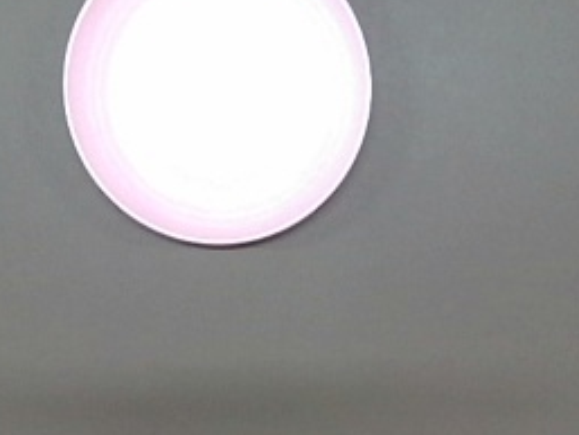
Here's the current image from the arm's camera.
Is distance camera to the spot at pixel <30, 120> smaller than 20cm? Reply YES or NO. NO.
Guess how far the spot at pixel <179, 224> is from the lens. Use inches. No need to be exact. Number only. 23
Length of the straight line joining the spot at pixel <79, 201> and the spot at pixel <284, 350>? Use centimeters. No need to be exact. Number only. 17
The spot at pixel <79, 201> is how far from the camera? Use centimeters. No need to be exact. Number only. 60
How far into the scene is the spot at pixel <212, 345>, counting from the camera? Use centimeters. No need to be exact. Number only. 60
